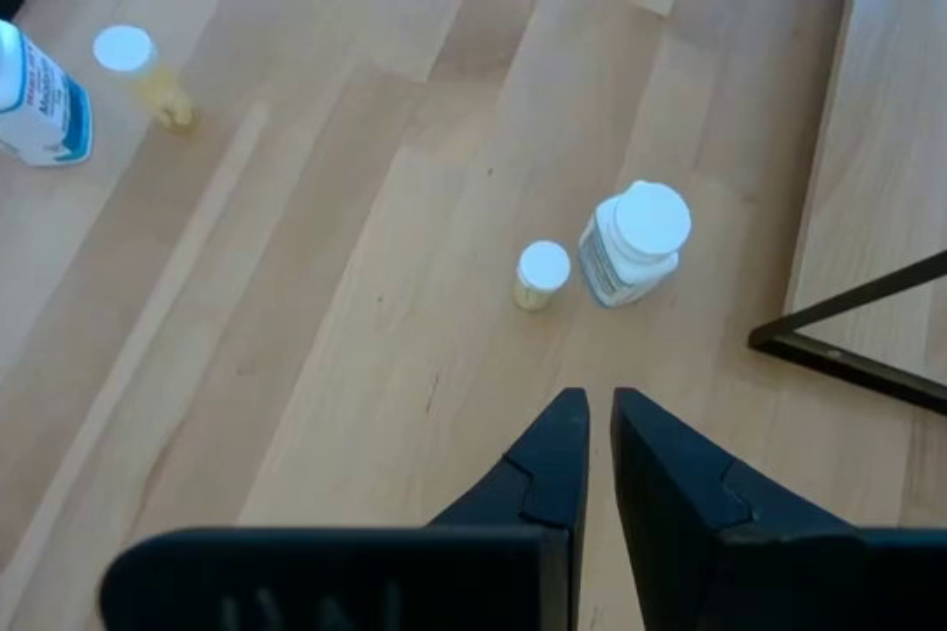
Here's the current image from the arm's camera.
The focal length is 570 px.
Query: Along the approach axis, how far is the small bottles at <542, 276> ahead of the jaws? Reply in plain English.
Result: Around 0.19 m to go.
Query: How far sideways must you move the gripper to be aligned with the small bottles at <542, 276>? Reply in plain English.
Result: Looks like 0.01 m left.
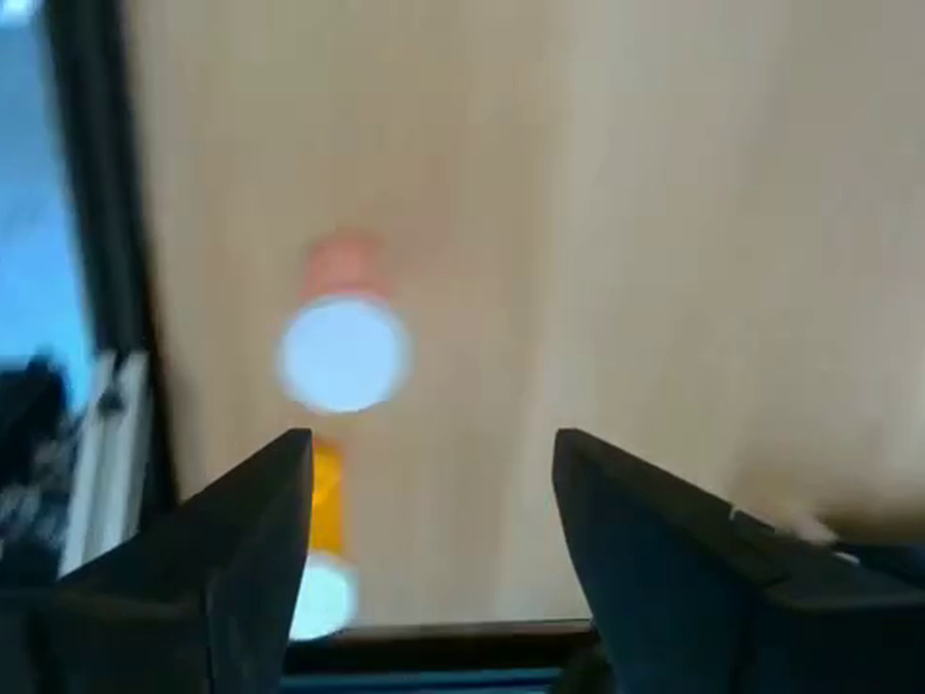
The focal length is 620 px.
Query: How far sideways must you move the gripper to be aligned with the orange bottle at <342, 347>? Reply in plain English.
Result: Looks like 0.02 m left.
